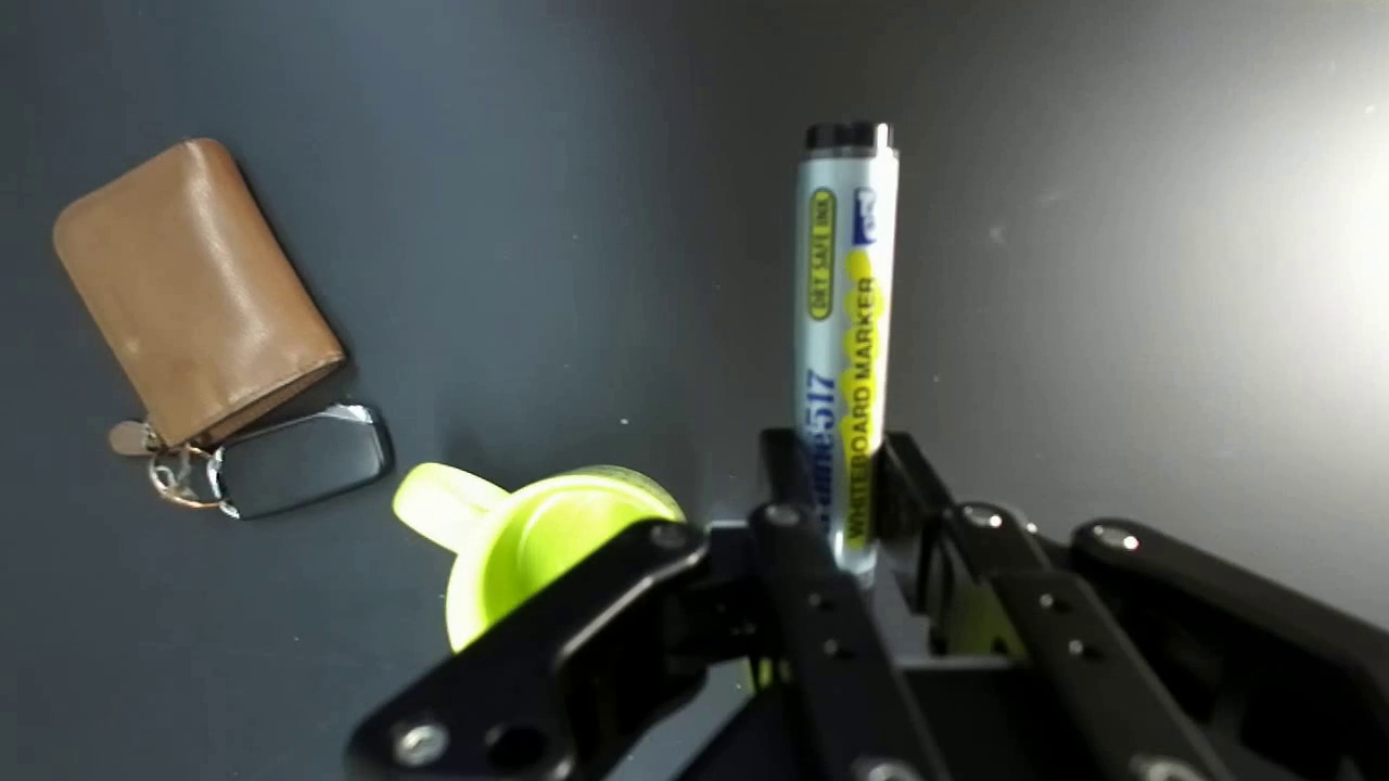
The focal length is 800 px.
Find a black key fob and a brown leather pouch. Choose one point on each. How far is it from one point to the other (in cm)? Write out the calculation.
Black key fob: at (306, 459), depth ≈ 33.9 cm
Brown leather pouch: at (209, 321), depth ≈ 32.5 cm
Gap across the image ≈ 6.6 cm
Depth gap = 33.9 - 32.5 = 1.4 cm
Distance = sqrt(gap across the image^2 + depth gap^2) = sqrt(6.6^2 + 1.4^2) = 6.7 cm
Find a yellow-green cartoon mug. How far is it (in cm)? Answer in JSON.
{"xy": [576, 513], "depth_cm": 34.9}
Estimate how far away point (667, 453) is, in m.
0.360
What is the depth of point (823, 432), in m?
0.163
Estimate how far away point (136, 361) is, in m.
0.323
